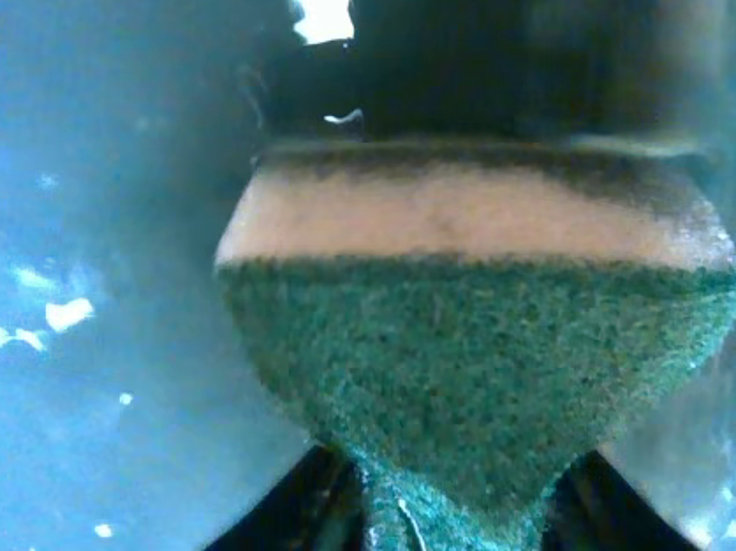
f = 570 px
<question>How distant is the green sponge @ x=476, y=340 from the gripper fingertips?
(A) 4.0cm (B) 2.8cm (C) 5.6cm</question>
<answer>A</answer>
